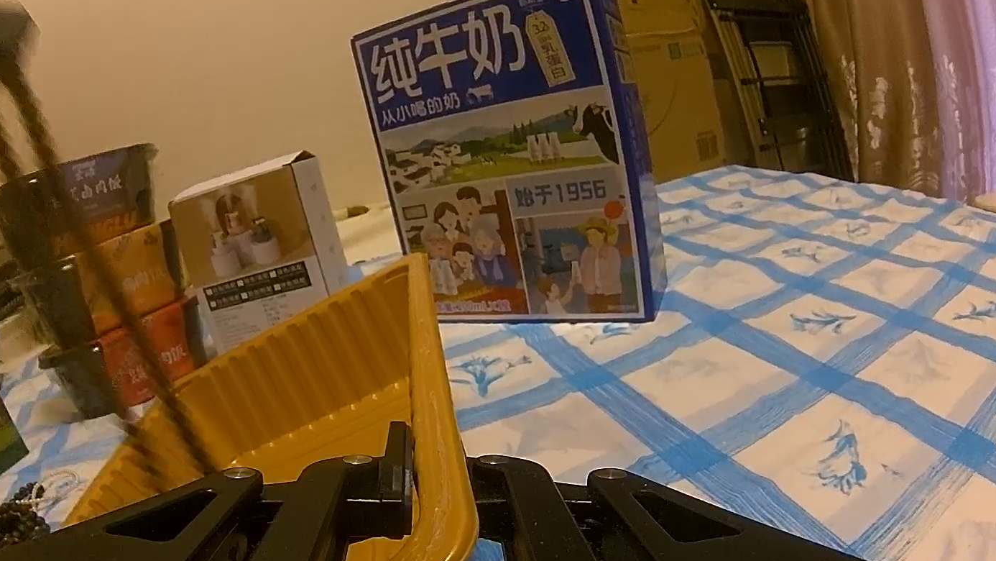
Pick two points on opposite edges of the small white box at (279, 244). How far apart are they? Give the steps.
Real span ≈ 15.0 cm
Opposite edges: (188, 275), (336, 226)
Apparent span = √((336 - 188)² + (275 - 226)²) = 156 px
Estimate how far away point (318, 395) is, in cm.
32.1
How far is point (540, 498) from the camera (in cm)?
8.2
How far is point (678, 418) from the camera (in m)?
0.27
